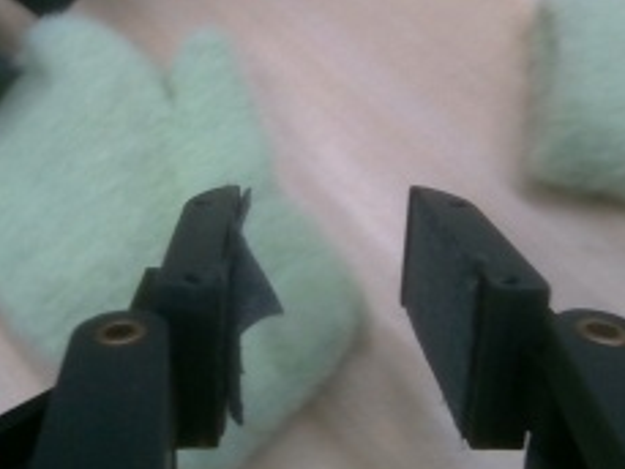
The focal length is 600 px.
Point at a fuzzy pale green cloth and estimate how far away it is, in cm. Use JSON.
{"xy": [58, 178], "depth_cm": 13.6}
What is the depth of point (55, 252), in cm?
12.6
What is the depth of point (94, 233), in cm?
12.2
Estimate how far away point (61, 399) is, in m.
0.056
